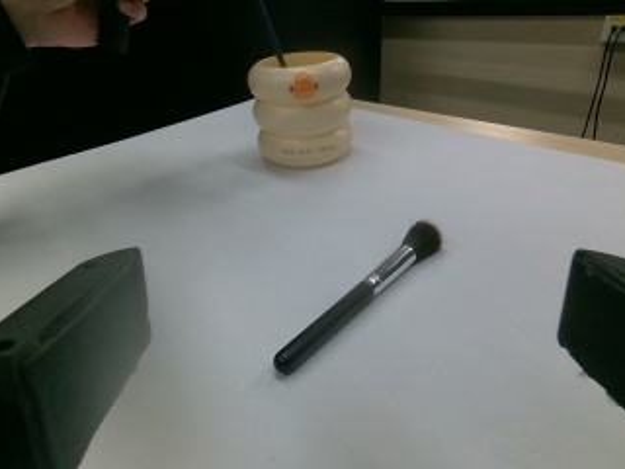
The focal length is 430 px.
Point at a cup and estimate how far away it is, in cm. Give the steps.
Position in the image: (301, 110)
Edge pixels: (252, 109), (350, 109)
Size in the image = 350 − 252 = 98 px
Physical size ≈ 9.7 cm
Distance = focal length × physical size ÷ size in the image = 430 × 9.7 ÷ 98 = 42.6 cm
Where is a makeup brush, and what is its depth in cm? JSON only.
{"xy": [422, 239], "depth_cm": 28.2}
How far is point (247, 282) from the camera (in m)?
0.28
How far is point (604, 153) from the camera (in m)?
0.45
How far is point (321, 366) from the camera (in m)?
0.22
